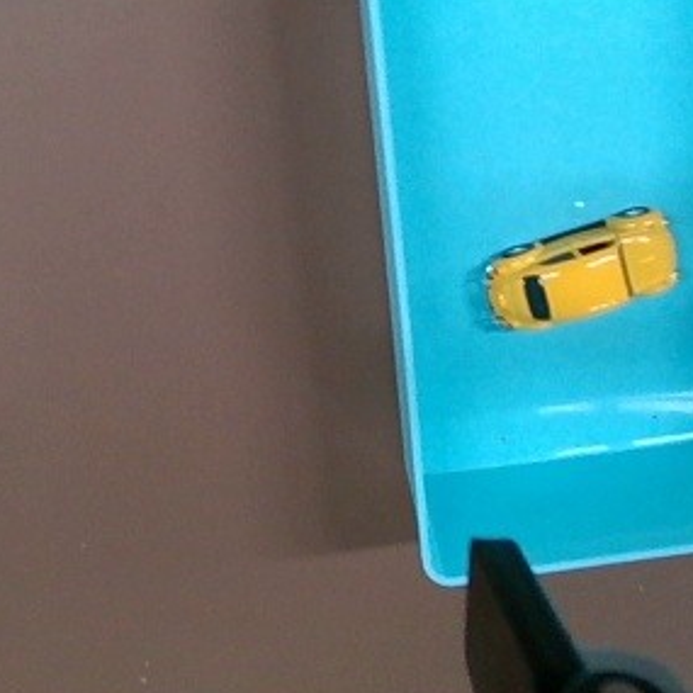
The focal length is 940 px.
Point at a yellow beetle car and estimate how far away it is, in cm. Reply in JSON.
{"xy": [582, 273], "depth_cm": 51.1}
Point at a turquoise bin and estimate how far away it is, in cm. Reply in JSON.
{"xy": [395, 237], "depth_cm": 43.1}
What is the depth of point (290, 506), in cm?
56.2
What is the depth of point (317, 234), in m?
0.536
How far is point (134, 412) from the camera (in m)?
0.549
